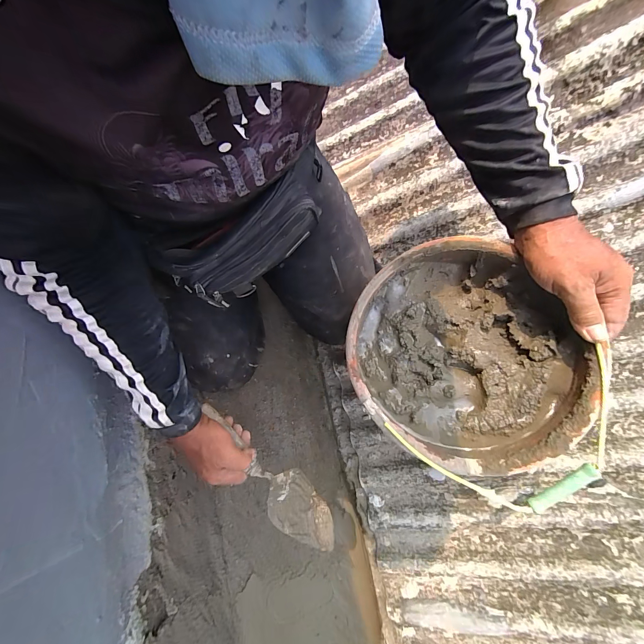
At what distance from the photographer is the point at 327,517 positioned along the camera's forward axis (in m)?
0.48

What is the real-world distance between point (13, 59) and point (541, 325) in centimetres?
49.0

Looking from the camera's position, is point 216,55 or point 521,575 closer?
point 216,55

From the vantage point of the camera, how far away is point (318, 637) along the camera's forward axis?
0.64 m

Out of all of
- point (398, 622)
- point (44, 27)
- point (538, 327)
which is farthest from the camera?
point (398, 622)

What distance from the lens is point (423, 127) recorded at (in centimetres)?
60.3

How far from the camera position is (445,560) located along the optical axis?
20.88 inches

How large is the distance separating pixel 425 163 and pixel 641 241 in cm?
35.8

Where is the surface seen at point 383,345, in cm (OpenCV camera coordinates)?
(8.6, 3.2, 42.6)

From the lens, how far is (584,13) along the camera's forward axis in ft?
1.70

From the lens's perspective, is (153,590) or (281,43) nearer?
(281,43)

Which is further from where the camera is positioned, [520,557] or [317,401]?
[317,401]

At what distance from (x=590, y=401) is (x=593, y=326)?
80mm

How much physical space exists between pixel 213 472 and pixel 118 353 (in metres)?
0.21

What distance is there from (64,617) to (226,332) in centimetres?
38.0

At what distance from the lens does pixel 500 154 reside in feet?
1.04

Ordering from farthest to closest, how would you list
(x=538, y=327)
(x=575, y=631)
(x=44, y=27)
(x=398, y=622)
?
(x=398, y=622) > (x=575, y=631) > (x=538, y=327) > (x=44, y=27)

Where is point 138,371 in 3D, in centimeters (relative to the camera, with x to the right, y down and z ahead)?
(-22.0, 6.0, 36.7)

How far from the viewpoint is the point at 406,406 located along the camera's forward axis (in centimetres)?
40.8

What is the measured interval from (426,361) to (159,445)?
1.559 ft

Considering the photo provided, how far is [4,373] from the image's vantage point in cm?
29.4

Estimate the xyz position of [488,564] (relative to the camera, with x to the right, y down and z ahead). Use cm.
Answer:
(27.3, 39.8, 50.0)

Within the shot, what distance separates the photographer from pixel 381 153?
60.9 cm
